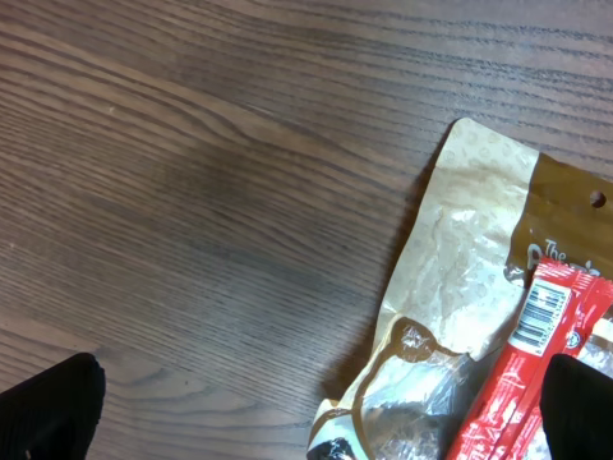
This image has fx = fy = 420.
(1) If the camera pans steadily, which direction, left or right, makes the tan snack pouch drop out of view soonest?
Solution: Left
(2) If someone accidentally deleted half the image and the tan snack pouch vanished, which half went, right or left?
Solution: Right
